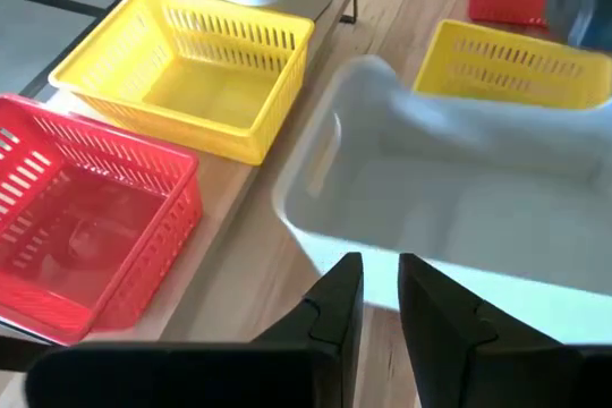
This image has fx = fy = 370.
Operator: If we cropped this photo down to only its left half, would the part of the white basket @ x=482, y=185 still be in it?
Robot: no
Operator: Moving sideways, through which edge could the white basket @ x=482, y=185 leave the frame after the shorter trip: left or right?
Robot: right
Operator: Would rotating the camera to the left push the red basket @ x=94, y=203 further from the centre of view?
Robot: no
